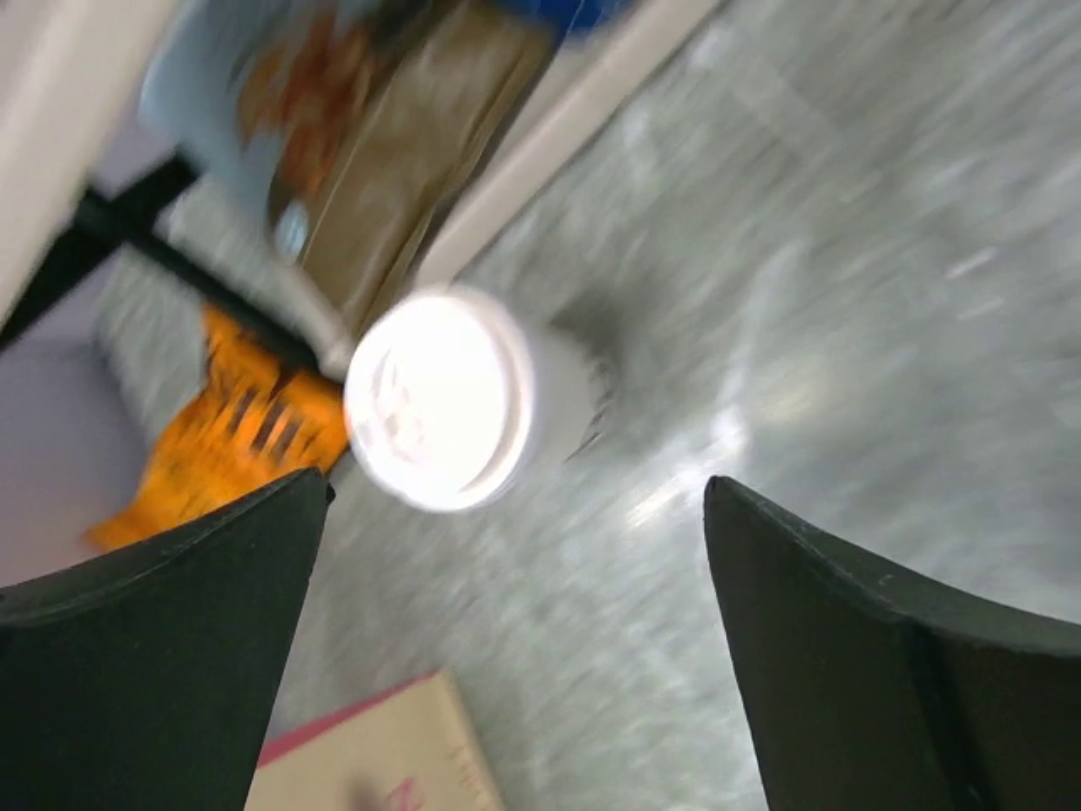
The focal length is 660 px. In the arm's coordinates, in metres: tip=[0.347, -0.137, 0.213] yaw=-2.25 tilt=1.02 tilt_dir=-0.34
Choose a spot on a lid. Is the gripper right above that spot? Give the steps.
Lid: at (429, 396)
Going straight down, the gripper lands at: (721, 466)
Offset right in the picture ≈ -0.086 m
Offset up in the picture ≈ 0.028 m
Picture right, in the arm's axes = (cos(yaw), sin(yaw)) = (cos(-2.25), sin(-2.25)) = (-0.628, -0.778)
Picture up, in the arm's axes = (-sin(yaw), cos(yaw)) = (0.778, -0.628)
Move = offset right × picture right + offset up × picture up = -0.086 × (-0.628, -0.778) + 0.028 × (0.778, -0.628) = (0.076, 0.049) m
New position = tip + move = (0.347, -0.137) + (0.076, 0.049) = (0.423, -0.088) m
Distance to move = √(0.076² + 0.049²) = 0.090 m
Lined up (within 0.02 m)? 0.090 ≥ 0.02, so no
